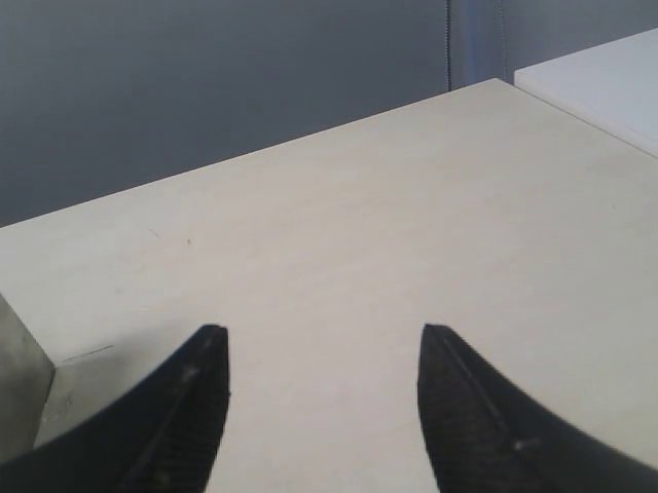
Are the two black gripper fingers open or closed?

Open, with a gap

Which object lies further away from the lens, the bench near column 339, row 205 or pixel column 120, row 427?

For the bench near column 339, row 205 versus pixel column 120, row 427, the deeper object is the bench near column 339, row 205.

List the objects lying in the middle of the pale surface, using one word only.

None

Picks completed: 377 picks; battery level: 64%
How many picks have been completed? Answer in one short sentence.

377 picks have been completed.

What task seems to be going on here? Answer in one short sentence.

No clear task can be made out from this view.

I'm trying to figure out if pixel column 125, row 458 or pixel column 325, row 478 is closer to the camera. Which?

Comparing how far pixel column 125, row 458 and pixel column 325, row 478 are from the camera, the nearer is pixel column 125, row 458.

